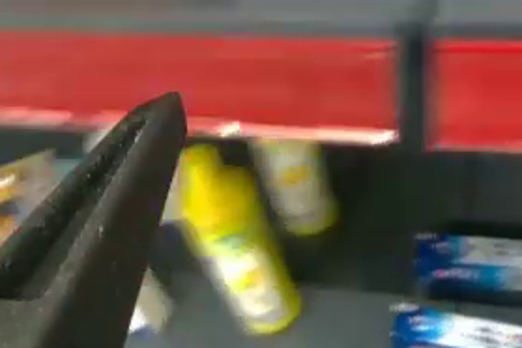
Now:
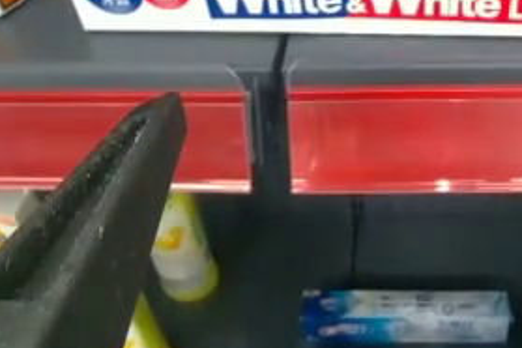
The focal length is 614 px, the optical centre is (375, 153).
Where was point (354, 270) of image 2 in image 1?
[471, 215]
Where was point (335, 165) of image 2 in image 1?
[482, 122]
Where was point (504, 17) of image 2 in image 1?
out of view
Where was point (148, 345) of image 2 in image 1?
[271, 274]
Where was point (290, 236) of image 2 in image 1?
[406, 178]
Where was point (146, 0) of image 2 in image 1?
out of view
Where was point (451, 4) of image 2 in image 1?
out of view
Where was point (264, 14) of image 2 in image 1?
out of view
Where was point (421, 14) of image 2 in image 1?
out of view
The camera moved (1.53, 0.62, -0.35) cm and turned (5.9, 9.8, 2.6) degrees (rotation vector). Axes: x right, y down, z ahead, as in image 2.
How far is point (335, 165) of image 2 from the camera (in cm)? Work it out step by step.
Match in image 1: (482, 122)
Lens distortion: small
Without the rotation = (482, 122) rotated by (-5.9, -9.8, -2.6) degrees = (376, 183)
Shift in x = 376 - 335 = 41 px
Pixels from centre = 376 - 375 = 1 px
Depth = (focal length × move right - pixels from centre × move ahead) / shift = (614 × 1.53 - 1 × (-0.35)) / 41 = (939.42 - (-0.35)) / 41 = 939.77 / 41 = 22.9 cm
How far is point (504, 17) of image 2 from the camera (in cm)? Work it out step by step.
Match in image 1: out of view, so can't triangulate
Depth ≈ 23.5 cm
